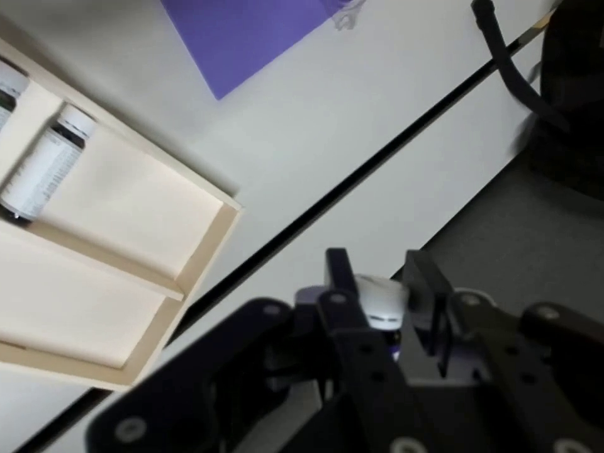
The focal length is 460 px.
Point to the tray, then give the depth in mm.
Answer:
[129, 201], 349 mm

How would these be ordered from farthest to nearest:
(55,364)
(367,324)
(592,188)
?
(592,188), (55,364), (367,324)

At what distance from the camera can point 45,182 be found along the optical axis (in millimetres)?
289

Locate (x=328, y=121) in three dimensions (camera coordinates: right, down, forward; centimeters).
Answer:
(2.5, -10.2, 44.9)

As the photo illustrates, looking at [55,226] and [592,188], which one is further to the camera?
[592,188]

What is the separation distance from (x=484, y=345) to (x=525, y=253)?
55.1 centimetres

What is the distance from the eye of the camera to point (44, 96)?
0.289 meters

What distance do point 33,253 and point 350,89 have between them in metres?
0.310

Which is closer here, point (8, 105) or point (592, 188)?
point (8, 105)

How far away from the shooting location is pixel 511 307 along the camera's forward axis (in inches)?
21.72

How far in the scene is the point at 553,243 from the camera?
23.21 inches

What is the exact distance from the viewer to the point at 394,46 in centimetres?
47.2

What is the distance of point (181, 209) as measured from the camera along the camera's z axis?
378 mm

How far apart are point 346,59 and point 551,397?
403mm

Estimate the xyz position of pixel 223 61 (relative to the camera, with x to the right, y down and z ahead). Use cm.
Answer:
(-6.2, -13.0, 36.3)

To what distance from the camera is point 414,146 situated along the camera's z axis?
0.542 meters

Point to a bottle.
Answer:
(384, 298)

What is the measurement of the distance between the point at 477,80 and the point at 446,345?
21.10 inches

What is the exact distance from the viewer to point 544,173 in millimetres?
656
